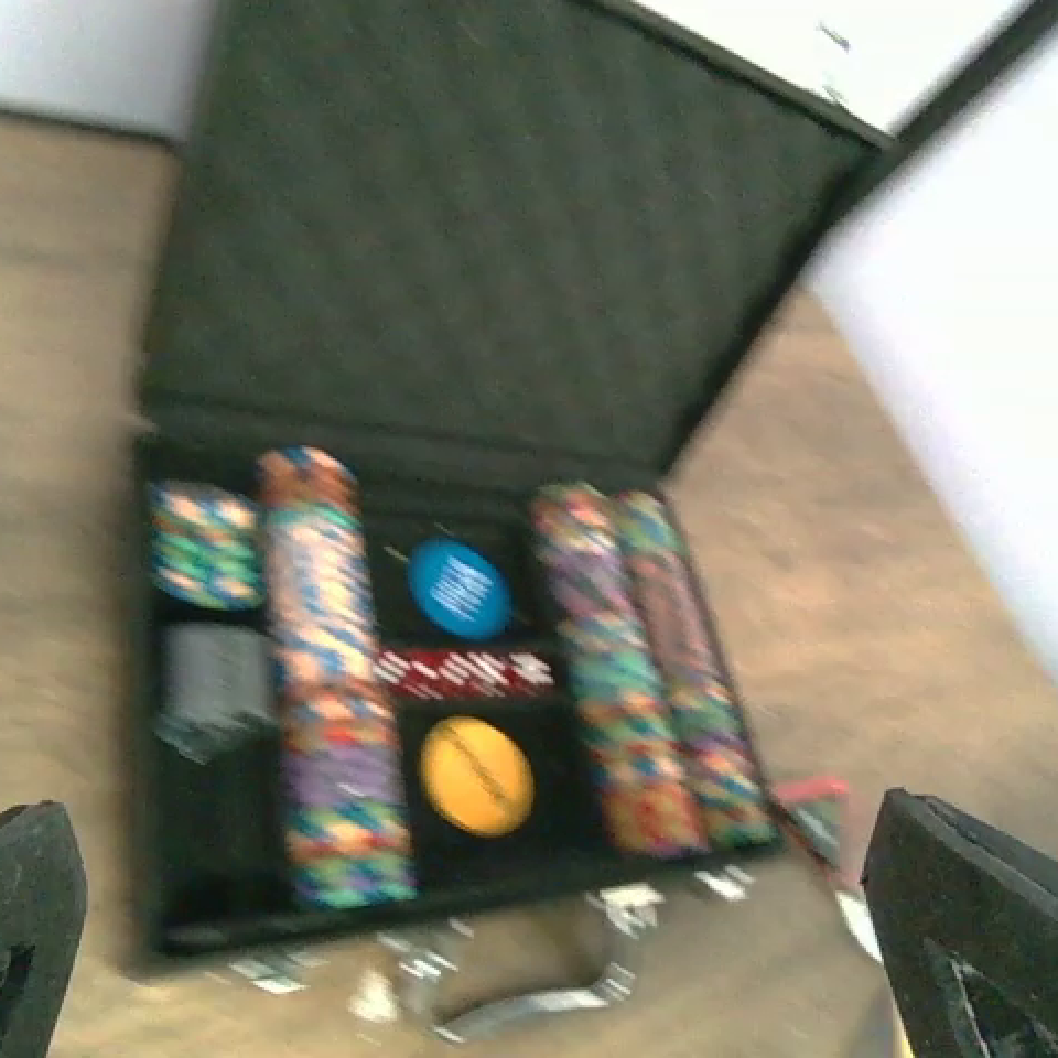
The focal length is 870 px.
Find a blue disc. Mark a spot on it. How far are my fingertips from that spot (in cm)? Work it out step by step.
Where the fingertips would meet: at (475, 851), depth ≈ 9.5 cm
Blue disc: at (457, 589), depth ≈ 41.9 cm
Forward = object depth - fingertip depth = 41.9 - 9.5 = 32.4 cm
Right of the fingertips ≈ -0.7 cm
Down from the fingertips ≈ -0.9 cm
Total distance = √(forward² + right² + down²) = √(32.4² + (-0.7)² + (-0.9)²) = 32.4 cm
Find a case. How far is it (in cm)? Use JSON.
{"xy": [488, 241], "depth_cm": 36.0}
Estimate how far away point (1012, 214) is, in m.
0.71
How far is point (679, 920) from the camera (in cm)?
40.0
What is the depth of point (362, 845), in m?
0.30
